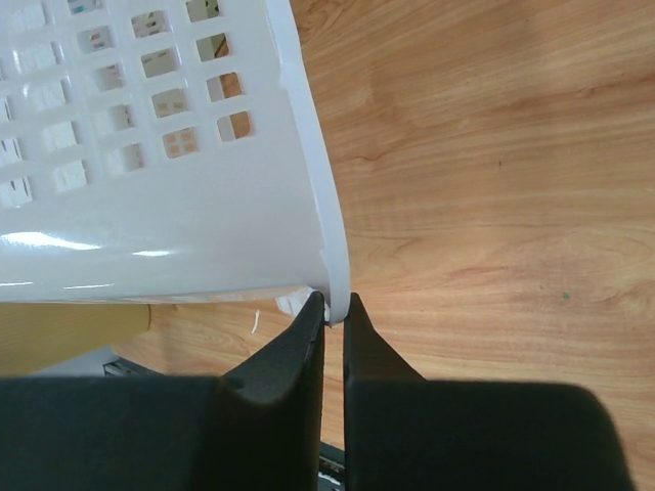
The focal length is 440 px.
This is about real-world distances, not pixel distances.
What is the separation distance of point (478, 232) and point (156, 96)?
0.200 metres

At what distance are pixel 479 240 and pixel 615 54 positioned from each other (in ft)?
0.389

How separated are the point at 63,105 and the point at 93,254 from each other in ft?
0.144

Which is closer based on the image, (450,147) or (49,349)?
(450,147)

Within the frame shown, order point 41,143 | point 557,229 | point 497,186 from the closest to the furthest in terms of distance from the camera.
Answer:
point 41,143 < point 557,229 < point 497,186

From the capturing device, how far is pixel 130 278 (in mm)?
136

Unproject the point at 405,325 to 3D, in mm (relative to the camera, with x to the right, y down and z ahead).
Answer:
(58, 59, 320)

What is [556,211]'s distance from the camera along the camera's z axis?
0.748ft

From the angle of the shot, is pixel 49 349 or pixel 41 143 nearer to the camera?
pixel 41 143

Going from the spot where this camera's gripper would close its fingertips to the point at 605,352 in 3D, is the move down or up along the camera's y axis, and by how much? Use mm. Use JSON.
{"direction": "down", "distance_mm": 37}

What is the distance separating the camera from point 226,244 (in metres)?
0.127

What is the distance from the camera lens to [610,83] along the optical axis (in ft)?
0.658

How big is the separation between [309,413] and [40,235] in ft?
0.362

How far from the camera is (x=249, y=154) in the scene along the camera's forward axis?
12.2 cm

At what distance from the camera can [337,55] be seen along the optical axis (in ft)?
1.082

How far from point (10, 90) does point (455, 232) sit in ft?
0.750

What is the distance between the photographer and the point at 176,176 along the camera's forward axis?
0.417 feet

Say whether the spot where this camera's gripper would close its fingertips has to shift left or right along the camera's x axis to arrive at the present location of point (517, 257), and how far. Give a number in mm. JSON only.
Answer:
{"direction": "right", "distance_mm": 106}

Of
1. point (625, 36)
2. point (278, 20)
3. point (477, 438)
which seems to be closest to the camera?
point (477, 438)

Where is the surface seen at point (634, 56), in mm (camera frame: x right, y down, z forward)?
(142, -87, 192)

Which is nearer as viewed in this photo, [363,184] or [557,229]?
[557,229]

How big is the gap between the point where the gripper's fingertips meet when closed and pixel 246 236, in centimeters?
4.1

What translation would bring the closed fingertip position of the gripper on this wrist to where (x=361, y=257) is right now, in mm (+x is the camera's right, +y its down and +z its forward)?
(23, -10, 193)

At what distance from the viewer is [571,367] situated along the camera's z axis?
234 mm

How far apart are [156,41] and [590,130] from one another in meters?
0.198

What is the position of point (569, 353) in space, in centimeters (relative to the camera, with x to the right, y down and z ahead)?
(13.4, 6.0, 23.4)

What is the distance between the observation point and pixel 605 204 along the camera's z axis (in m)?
0.210
